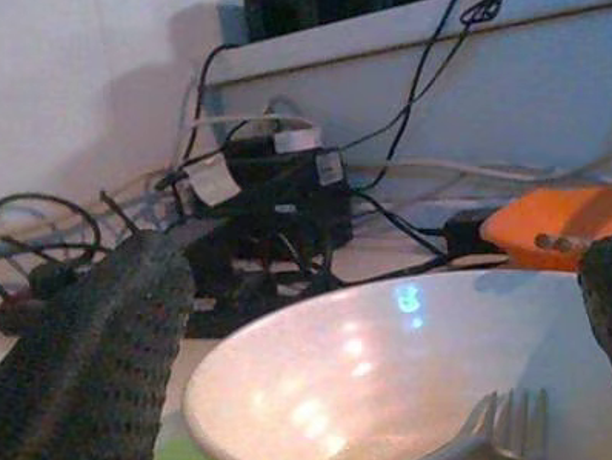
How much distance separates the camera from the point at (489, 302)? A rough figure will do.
0.25 meters.
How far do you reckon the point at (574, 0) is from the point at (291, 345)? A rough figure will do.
0.40 meters.
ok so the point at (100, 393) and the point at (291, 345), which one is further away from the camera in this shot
The point at (291, 345).
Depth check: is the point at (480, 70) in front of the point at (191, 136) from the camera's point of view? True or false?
True.
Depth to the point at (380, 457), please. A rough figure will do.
0.23 meters.
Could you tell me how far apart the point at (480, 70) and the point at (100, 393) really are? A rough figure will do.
0.54 meters.
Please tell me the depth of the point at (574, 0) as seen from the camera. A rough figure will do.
0.48 meters.
